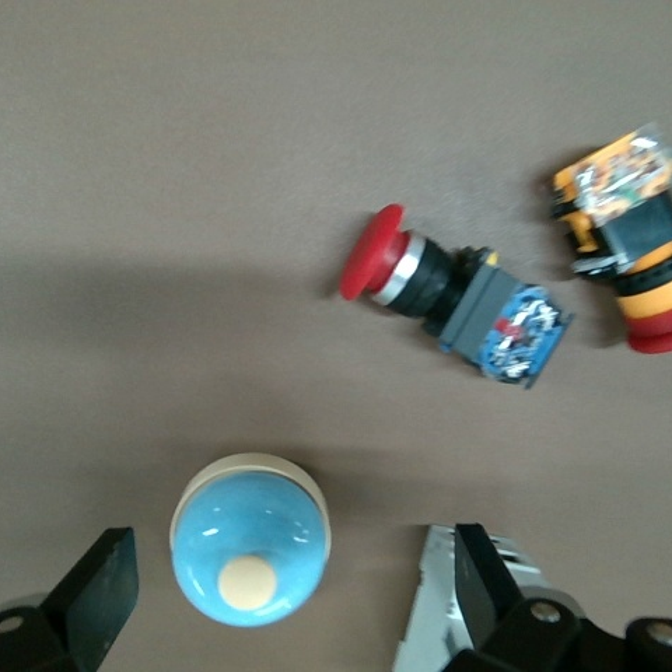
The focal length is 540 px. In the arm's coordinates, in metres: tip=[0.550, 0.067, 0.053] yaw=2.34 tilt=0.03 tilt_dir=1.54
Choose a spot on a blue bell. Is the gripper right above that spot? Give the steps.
Blue bell: at (252, 555)
Spot straight below the gripper: (299, 473)
Gap right in the image ≈ -0.016 m
Gap up in the image ≈ -0.019 m
Image right, in the arm's axes = (cos(yaw), sin(yaw)) = (cos(2.34), sin(2.34)) = (-0.696, 0.718)
Image up, in the arm's axes = (-sin(yaw), cos(yaw)) = (-0.718, -0.696)
Move = gap right * image right + gap up * image up = -0.016 * (-0.696, 0.718) + (-0.019) * (-0.718, -0.696) = (0.025, 0.002) m
New position = tip + move = (0.550, 0.067) + (0.025, 0.002) = (0.575, 0.069) m
Length of the move = sqrt(0.025^2 + 0.002^2) = 0.025 m
Lined up (within 0.02 m)? 0.025 >= 0.02, so no
